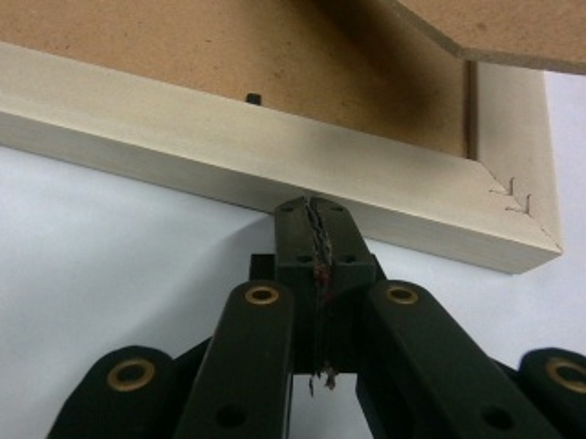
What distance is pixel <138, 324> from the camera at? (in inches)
5.1 in.
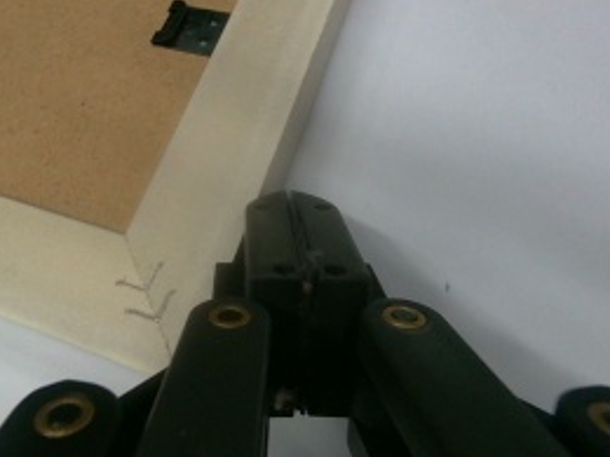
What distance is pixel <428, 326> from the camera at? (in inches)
2.9 in.
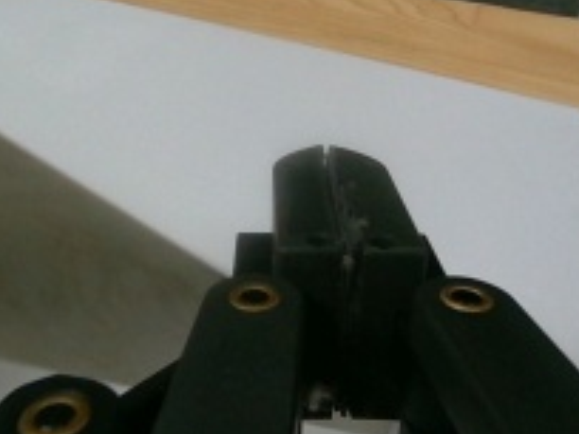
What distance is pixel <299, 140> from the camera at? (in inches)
12.0 in.
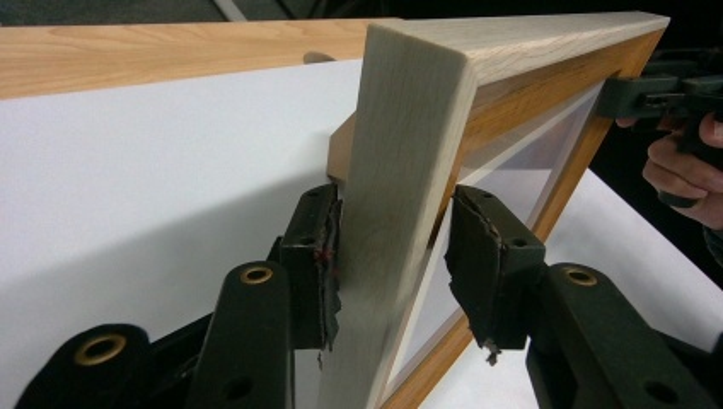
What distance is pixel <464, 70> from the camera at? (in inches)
2.6 in.
